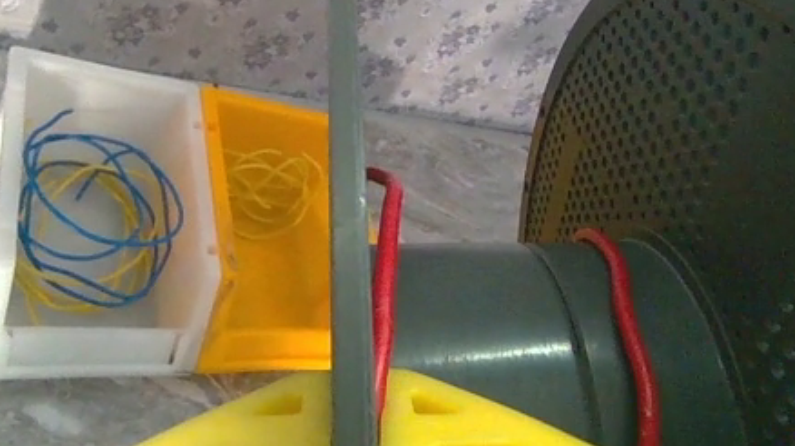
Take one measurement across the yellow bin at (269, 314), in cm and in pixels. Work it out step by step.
Actual size: about 18.4 cm
Edges: (263, 98), (263, 368)
Size in pixels = 368 - 98 = 270 px
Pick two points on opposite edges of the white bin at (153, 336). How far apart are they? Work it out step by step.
Actual size: about 18.4 cm
Edges: (96, 66), (96, 374)
Size in pixels = 374 - 66 = 308 px
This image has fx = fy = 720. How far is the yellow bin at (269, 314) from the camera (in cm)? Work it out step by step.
Distance from the camera = focal length * actual size / size in pixels = 720 * 18.4 / 270 = 49.1 cm
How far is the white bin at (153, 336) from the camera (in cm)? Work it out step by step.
Distance from the camera = focal length * actual size / size in pixels = 720 * 18.4 / 308 = 43.0 cm
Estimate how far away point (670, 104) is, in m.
0.128
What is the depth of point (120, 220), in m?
0.477
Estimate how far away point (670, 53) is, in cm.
12.7
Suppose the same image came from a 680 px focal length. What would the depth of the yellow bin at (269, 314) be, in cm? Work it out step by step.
Distance from the camera = focal length * actual size / size in pixels = 680 * 18.4 / 270 = 46.3 cm
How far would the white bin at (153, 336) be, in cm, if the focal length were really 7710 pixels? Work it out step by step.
Distance from the camera = focal length * actual size / size in pixels = 7710 * 18.4 / 308 = 460.6 cm
